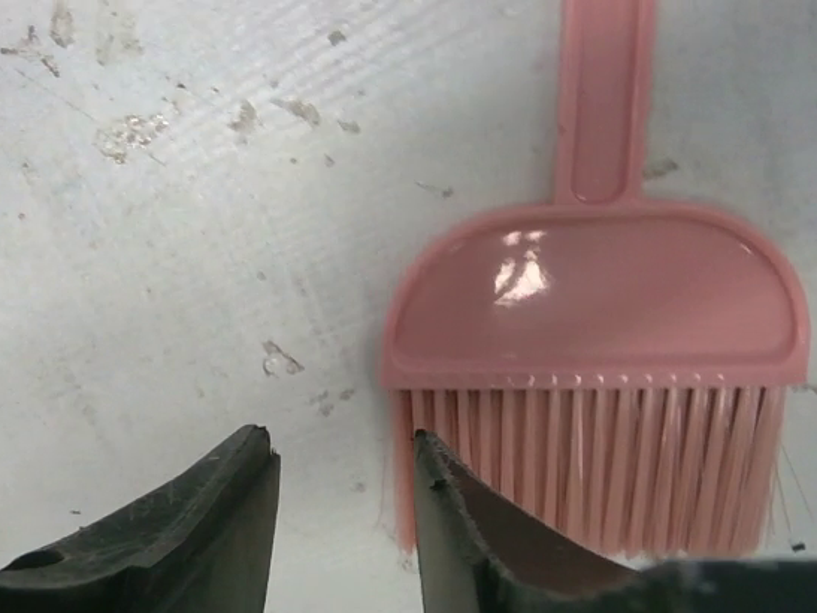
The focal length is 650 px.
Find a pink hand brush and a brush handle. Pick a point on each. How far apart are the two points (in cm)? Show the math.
Pink hand brush: pixel (596, 335), depth ≈ 19.2 cm
Brush handle: pixel (601, 183), depth ≈ 17.6 cm
Difference across the image ≈ 4.1 cm
Depth difference = 19.2 - 17.6 = 1.6 cm
Distance = √(difference across the image² + depth difference²) = √(4.1² + 1.6²) = 4.4 cm
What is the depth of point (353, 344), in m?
0.203
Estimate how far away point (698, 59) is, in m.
0.162
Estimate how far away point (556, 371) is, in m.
0.198
